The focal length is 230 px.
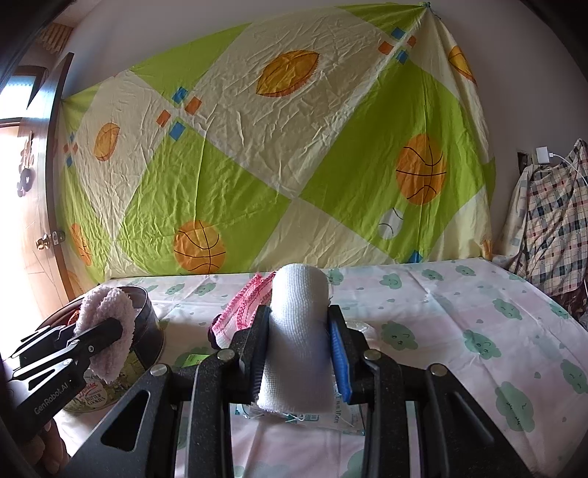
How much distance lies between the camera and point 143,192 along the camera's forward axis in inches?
18.71

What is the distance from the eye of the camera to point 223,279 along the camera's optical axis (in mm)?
523

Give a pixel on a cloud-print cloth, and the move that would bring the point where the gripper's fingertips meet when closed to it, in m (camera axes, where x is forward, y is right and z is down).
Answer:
[459, 324], offset (0.115, 0.225, 0.062)

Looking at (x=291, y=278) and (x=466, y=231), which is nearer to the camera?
(x=291, y=278)

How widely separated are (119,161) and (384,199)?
71.0cm

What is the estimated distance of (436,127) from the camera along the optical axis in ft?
1.262

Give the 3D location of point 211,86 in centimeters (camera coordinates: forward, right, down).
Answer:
(39.0, -19.7, -38.7)

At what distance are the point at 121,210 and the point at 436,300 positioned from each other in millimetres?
780

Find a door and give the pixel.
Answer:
[40, 220]

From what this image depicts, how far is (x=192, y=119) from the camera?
1.365 feet

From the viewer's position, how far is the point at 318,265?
0.529m

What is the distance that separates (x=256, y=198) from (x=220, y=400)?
45.0cm

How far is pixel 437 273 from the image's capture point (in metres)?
0.411

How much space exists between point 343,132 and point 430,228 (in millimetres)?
292

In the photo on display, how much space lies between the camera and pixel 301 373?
0.287 ft

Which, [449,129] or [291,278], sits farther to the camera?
[449,129]

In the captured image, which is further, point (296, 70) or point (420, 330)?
point (296, 70)

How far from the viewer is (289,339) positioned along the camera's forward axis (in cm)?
9.7

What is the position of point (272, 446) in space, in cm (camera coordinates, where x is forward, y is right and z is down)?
(13.5, -2.0, 15.9)

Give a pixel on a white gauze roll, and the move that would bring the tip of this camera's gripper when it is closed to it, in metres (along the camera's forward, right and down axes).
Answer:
[300, 331], offset (-0.031, 0.000, -0.001)
